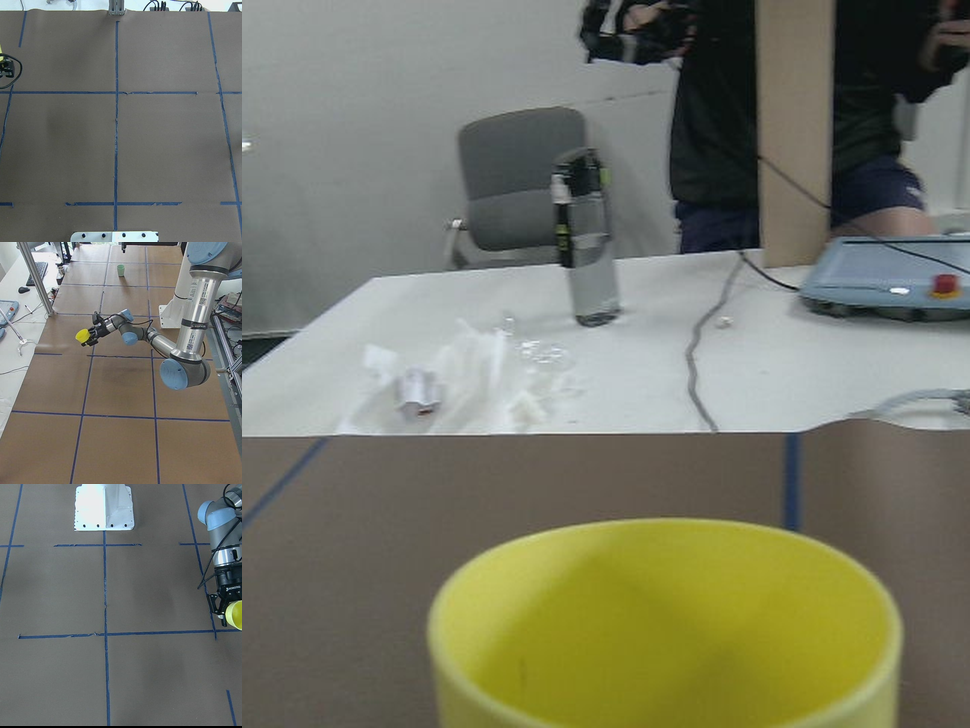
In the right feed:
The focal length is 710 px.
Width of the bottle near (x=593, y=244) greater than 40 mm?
Yes.
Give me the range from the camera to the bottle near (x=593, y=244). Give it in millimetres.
965 mm.
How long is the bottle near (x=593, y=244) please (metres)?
0.243 m.
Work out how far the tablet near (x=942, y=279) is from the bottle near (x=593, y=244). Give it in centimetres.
44.1 cm.
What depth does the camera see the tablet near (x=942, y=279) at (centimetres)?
84.6 cm.
